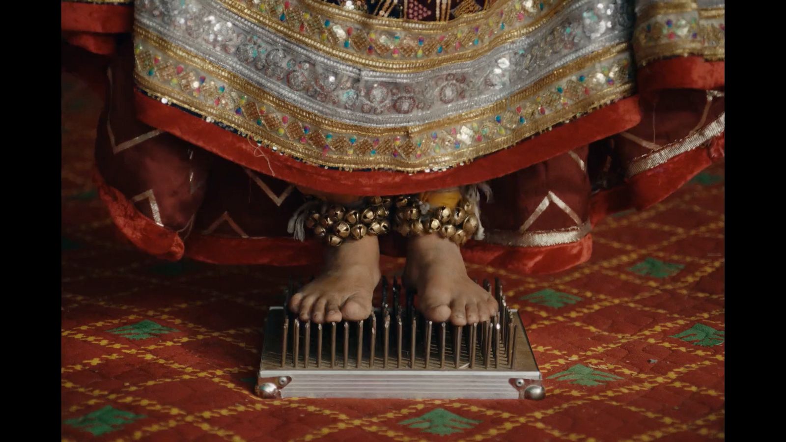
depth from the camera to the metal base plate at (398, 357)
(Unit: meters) Its depth is about 1.45 meters.
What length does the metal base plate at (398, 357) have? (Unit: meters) Approximately 0.28 meters.
